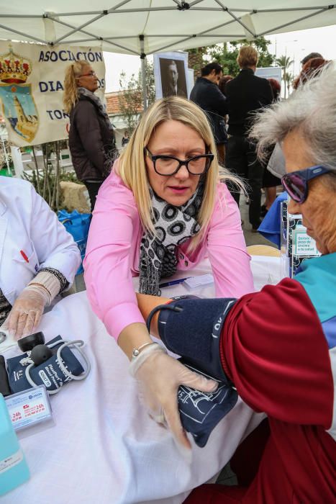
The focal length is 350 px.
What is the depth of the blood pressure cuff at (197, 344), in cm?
86.4
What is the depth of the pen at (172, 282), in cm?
168.7
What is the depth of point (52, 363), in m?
1.00
